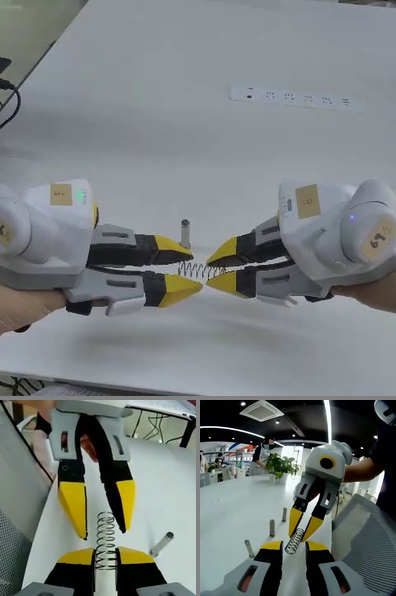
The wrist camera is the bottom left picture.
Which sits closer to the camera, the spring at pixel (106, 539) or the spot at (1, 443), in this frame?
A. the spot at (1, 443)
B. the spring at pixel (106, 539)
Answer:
B. the spring at pixel (106, 539)
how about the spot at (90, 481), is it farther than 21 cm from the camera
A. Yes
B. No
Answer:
A. Yes
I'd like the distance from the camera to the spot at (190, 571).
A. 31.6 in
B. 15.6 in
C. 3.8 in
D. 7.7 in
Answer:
D. 7.7 in
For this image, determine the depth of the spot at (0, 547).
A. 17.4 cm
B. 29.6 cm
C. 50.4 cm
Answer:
A. 17.4 cm
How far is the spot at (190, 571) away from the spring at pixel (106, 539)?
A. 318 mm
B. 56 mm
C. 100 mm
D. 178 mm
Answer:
D. 178 mm
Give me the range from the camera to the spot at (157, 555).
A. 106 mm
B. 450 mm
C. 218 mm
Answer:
C. 218 mm
